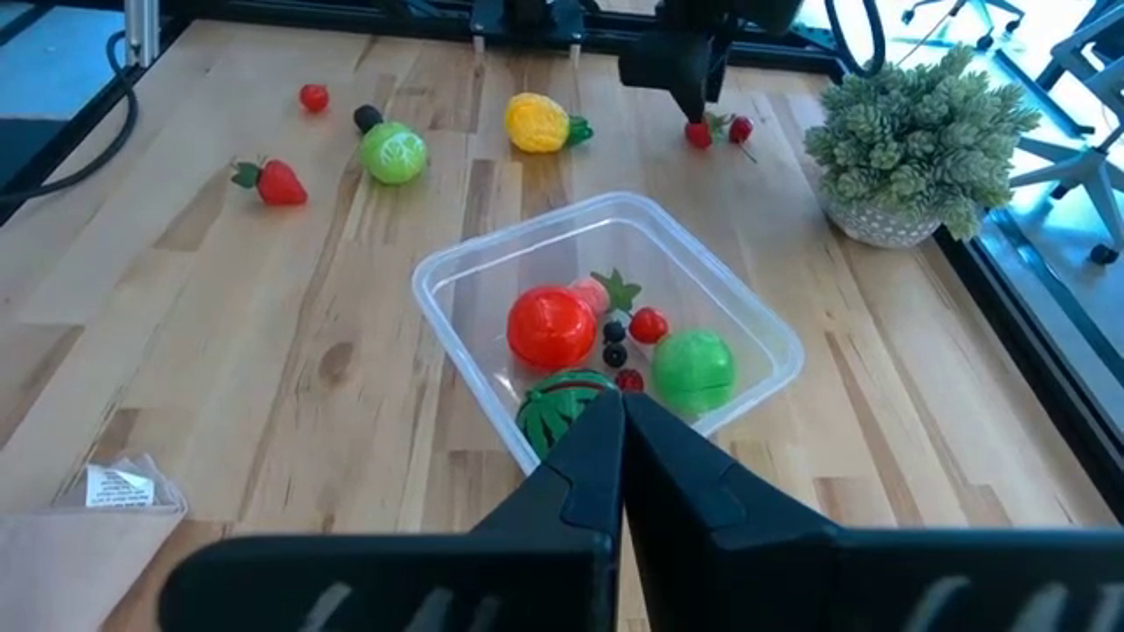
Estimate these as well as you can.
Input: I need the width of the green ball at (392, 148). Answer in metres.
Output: Around 0.050 metres.
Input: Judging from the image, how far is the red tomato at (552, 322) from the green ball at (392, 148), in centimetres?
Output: Around 21.8 centimetres.
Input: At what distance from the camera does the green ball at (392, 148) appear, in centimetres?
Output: Around 44.1 centimetres.
